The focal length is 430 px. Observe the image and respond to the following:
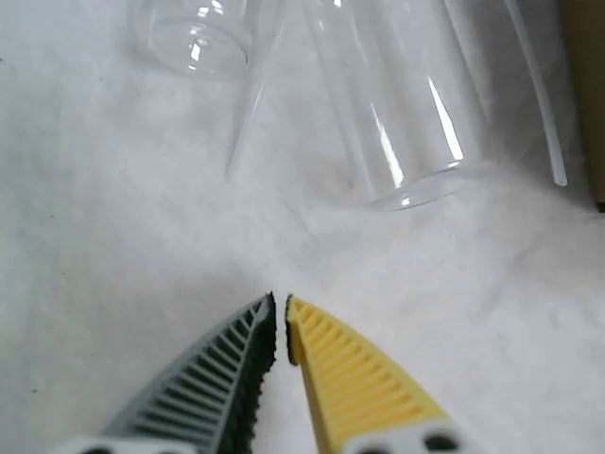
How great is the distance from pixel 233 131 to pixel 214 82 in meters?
0.025

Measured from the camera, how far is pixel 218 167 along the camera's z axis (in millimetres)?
186

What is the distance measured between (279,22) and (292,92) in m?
0.034

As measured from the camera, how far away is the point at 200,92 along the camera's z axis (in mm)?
192

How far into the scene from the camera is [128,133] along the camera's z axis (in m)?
0.191

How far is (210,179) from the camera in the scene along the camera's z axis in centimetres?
18.6

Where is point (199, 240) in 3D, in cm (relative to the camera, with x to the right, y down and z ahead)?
(-4.4, 0.5, 18.1)

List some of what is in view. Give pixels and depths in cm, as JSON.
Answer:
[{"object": "thin dip tube", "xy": [253, 99], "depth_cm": 19.0}]

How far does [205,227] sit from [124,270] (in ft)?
0.126

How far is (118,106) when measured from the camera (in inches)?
7.59

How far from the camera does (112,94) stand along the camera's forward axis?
19.4cm

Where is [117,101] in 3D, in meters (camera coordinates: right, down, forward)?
(-0.084, -0.058, 0.193)

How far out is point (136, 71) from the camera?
0.195 m

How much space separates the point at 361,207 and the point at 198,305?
0.079 meters

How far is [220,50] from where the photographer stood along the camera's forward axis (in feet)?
0.635
